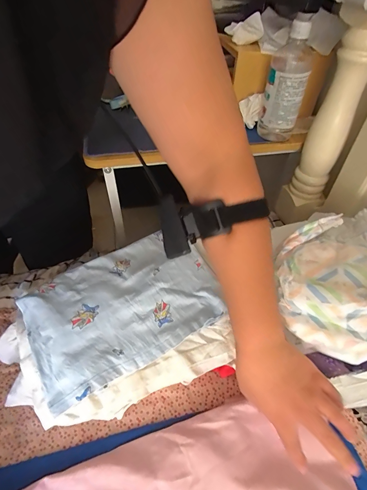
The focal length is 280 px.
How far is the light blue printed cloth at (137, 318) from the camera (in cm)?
38.5
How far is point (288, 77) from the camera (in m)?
0.46
